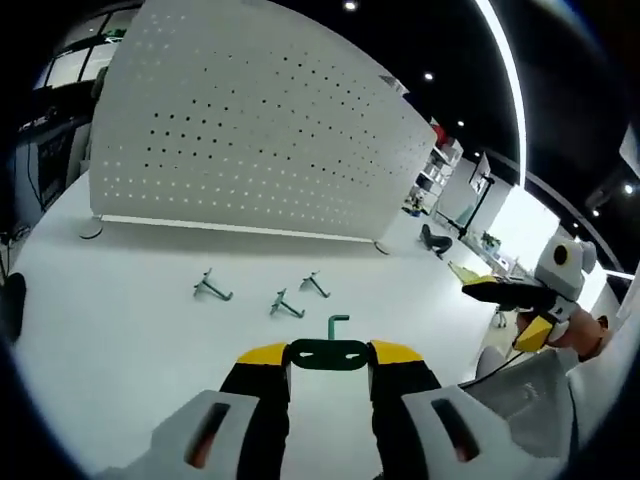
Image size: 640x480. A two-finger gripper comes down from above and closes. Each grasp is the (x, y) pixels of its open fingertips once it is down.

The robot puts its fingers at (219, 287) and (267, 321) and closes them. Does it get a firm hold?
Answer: No

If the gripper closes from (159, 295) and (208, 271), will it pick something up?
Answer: No

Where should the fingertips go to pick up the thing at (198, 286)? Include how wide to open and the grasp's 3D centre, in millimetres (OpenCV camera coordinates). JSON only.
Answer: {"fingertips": [[180, 300], [226, 274]], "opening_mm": 81, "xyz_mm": [-150, 52, 230]}

